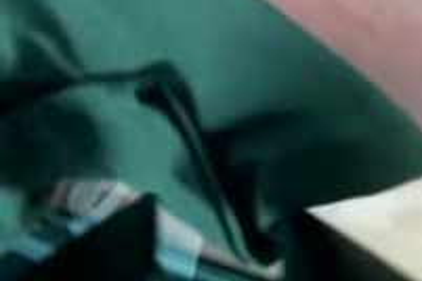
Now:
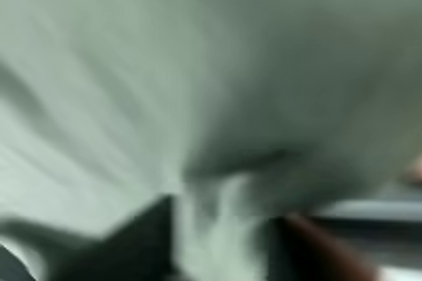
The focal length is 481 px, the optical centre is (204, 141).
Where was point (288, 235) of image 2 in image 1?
on the gripper
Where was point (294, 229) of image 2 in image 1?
on the gripper
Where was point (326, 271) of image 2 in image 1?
on the gripper
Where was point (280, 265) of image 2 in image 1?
on the gripper
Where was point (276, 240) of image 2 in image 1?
on the gripper
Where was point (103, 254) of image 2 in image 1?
on the gripper
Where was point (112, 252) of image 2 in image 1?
on the gripper
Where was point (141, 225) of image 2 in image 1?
on the gripper
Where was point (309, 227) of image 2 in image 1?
on the gripper
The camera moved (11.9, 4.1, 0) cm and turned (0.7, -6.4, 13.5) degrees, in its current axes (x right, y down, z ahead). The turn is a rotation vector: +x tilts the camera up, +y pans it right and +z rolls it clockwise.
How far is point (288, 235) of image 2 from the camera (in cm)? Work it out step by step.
Same point in image 1: it moves with the camera, so can't triangulate
Depth by eye ≈ 13.0 cm
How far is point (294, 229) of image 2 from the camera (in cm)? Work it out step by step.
Same point in image 1: it moves with the camera, so can't triangulate
Depth by eye ≈ 13.2 cm
